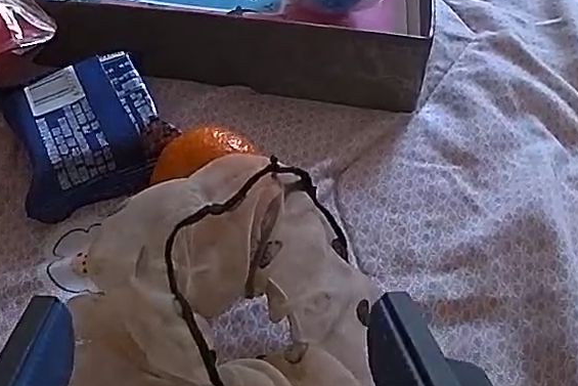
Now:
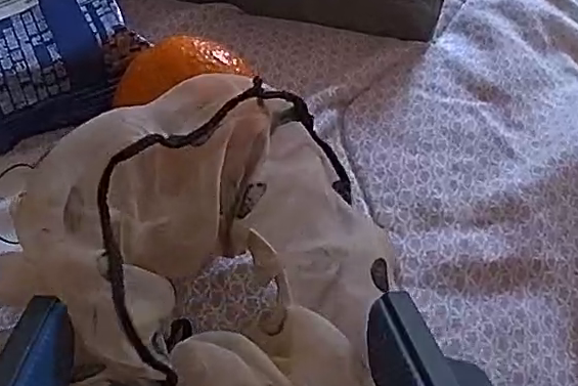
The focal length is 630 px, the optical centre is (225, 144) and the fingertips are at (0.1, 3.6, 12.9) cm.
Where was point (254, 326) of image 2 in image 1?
[275, 354]
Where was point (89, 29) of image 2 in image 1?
[129, 119]
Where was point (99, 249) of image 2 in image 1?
[169, 294]
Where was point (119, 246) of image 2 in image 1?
[182, 291]
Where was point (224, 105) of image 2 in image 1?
[249, 180]
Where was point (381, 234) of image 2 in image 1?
[366, 280]
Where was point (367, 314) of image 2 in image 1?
[365, 334]
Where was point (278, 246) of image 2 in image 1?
[289, 291]
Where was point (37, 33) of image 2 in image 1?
[86, 122]
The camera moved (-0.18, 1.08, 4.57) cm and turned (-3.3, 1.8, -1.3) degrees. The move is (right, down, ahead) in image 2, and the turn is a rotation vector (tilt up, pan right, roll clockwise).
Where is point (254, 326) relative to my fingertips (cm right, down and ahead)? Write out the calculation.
In image 1: (275, 354)
Lens distortion: too large to triangulate
Depth by eye: about 11.7 cm
Right of the camera = (x - centre x) * depth / focal length = (254 - 225) * 11.7 / 630 = 0.5 cm
Down from the camera = (y - centre y) * depth / focal length = (326 - 144) * 11.7 / 630 = 3.4 cm
Offset = (right, down, depth) - fingertips = (0.5, 3.4, 11.7) - (0.1, 3.6, 12.9) = (0.4, -0.2, -1.2) cm
If I closed now, would that point be between the fingertips? yes
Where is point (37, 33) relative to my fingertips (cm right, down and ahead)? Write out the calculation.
In image 1: (86, 122)
Lens distortion: too large to triangulate
Depth by eye: about 18.0 cm
Right of the camera: about -5.6 cm
Down from the camera: about -3.3 cm
Offset = (right, down, depth) - fingertips = (-5.6, -3.3, 18.0) - (0.1, 3.6, 12.9) = (-5.7, -6.9, 5.1) cm
If I closed now, would that point be between the fingertips? no
